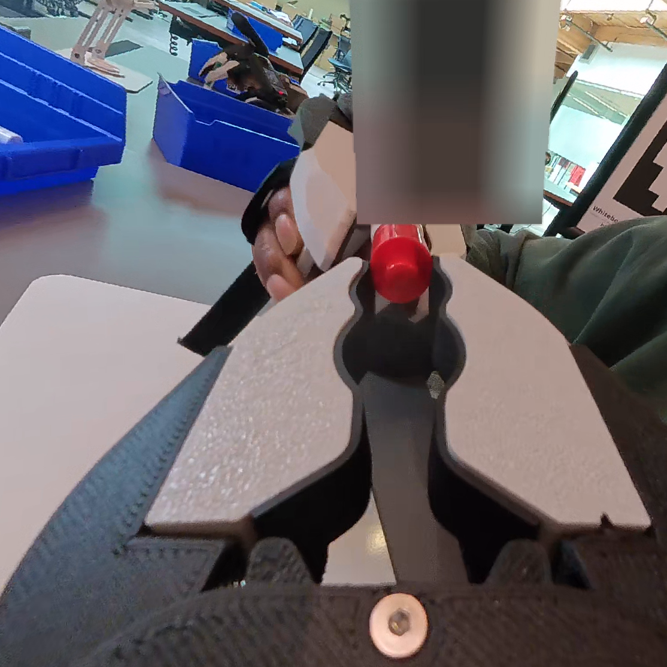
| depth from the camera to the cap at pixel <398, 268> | 0.124 metres. |
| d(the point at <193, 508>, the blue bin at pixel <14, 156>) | 0.453 metres. |
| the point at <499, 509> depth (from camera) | 0.066 metres. |
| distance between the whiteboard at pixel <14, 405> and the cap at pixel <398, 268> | 0.253 metres. |
